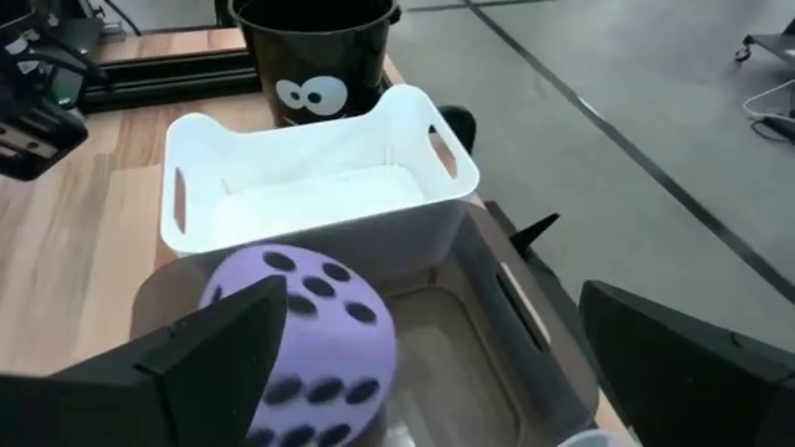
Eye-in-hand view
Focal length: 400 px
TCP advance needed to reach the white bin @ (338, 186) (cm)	25
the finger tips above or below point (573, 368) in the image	above
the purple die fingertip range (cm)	8
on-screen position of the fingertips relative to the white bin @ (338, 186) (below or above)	below
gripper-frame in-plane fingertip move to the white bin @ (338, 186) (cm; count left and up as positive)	7, -4
